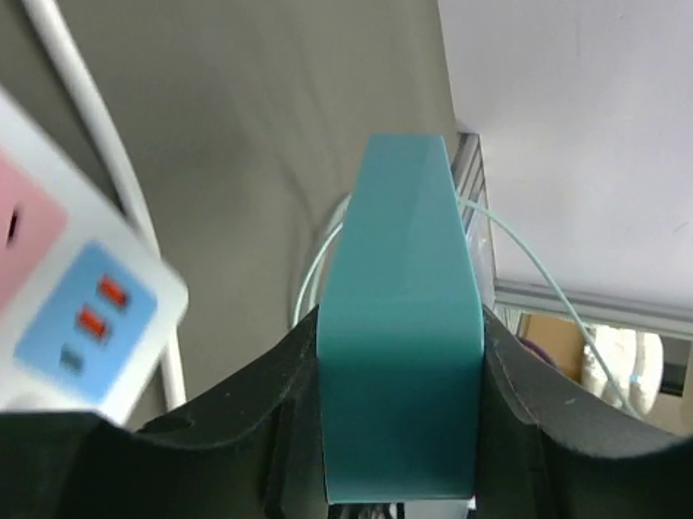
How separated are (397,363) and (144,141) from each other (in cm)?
14.0

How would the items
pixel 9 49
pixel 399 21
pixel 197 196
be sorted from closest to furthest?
pixel 9 49 → pixel 197 196 → pixel 399 21

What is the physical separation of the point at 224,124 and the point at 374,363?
16.5 centimetres

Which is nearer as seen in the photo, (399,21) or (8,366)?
(8,366)

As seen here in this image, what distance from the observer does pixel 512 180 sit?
0.663 metres

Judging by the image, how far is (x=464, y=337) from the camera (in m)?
0.103

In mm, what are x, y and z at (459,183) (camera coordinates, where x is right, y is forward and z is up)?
(119, 592, 80)

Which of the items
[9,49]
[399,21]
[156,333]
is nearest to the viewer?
[9,49]

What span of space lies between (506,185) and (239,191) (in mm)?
486

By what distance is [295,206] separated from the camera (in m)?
0.303

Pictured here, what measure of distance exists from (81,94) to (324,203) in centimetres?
17.2

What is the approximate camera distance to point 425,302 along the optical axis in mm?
109

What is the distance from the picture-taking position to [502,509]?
0.278ft

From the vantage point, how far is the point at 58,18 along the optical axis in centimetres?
16.4

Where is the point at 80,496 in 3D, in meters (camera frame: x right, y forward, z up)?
(-0.018, 0.040, -0.016)

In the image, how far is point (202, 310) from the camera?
0.247 m

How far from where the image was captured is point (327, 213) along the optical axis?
13.30 inches

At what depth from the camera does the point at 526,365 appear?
9.7 centimetres

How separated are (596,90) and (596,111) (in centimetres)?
2.5

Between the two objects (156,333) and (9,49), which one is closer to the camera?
(9,49)

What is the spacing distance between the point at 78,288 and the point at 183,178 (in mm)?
81

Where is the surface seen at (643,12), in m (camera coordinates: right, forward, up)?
(0.248, 0.451, 0.207)
